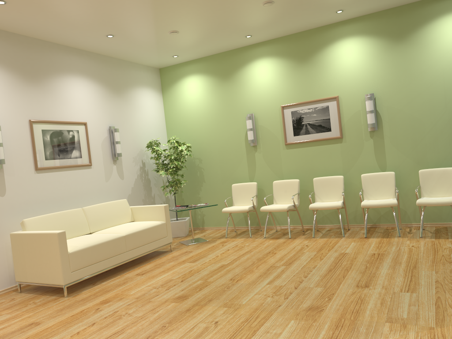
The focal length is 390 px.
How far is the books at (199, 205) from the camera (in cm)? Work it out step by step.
Opposite edges: (188, 206), (208, 204)
True span ≈ 34.3 cm
Span in the image = √((208 − 188)² + (206 − 204)²) = 20 px
Distance from the camera = focal length × true span / span in the image = 390 × 34.3 / 20 = 668.8 cm
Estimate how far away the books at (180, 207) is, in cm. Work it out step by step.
Opposite edges: (170, 209), (188, 208)
True span ≈ 30.5 cm
Span in the image = √((188 − 170)² + (209 − 208)²) = 18 px
Distance from the camera = focal length × true span / span in the image = 390 × 30.5 / 18 = 660.8 cm
